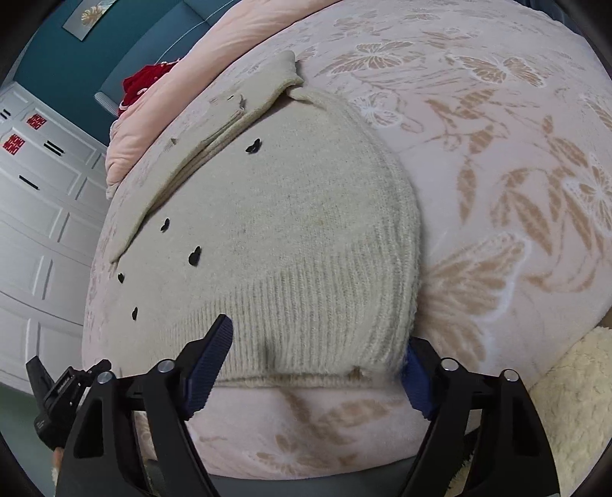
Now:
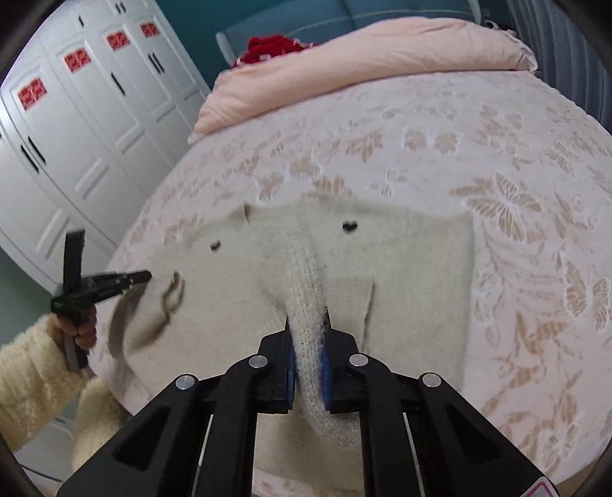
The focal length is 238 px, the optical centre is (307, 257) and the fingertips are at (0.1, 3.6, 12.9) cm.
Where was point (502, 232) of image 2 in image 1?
[374, 69]
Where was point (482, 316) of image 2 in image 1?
[388, 120]
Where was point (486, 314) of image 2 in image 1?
[392, 116]
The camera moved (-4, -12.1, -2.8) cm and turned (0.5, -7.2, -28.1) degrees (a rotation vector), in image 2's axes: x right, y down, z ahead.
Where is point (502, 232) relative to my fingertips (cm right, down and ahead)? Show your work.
In image 1: (374, 69)
Lens distortion: too large to triangulate
Estimated depth ≈ 21.9 cm
Right of the camera ≈ 24.0 cm
Down from the camera ≈ -3.0 cm
From the fingertips = (right, down, depth) − fingertips = (24.0, -3.0, 21.9) − (0.1, 3.6, 12.9) = (23.9, -6.6, 9.0) cm
Between the fingers? no
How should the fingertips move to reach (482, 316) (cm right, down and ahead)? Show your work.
In image 1: (388, 120)
Lens distortion: too large to triangulate
Estimated depth ≈ 18.1 cm
Right of the camera ≈ 17.1 cm
Down from the camera ≈ 5.8 cm
From the fingertips = (right, down, depth) − fingertips = (17.1, 5.8, 18.1) − (0.1, 3.6, 12.9) = (17.0, 2.2, 5.2) cm
Between the fingers? no
